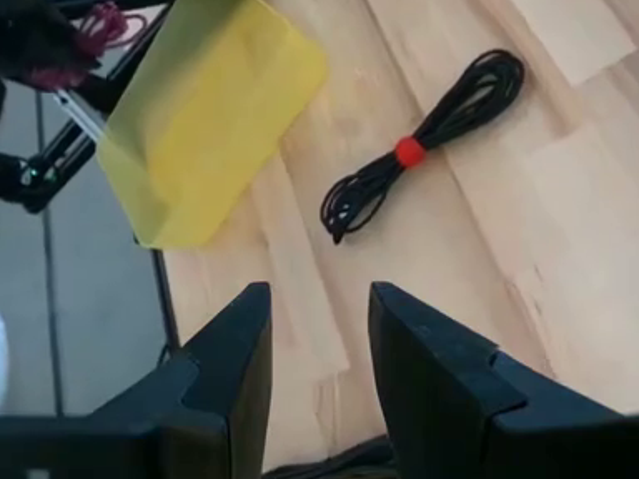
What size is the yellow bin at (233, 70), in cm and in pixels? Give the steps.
True size ≈ 26.3 cm
Edge pixels: (127, 212), (271, 8)
Size in the image = √((271 - 127)² + (212 - 8)²) = 250 px
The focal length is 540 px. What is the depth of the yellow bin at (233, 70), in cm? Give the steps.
Distance from the camera = focal length × true size / size in the image = 540 × 26.3 / 250 = 56.8 cm
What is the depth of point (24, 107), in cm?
321.1
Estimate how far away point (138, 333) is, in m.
2.018
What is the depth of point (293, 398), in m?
0.457
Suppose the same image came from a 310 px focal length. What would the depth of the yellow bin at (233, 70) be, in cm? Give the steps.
Distance from the camera = focal length × true size / size in the image = 310 × 26.3 / 250 = 32.6 cm
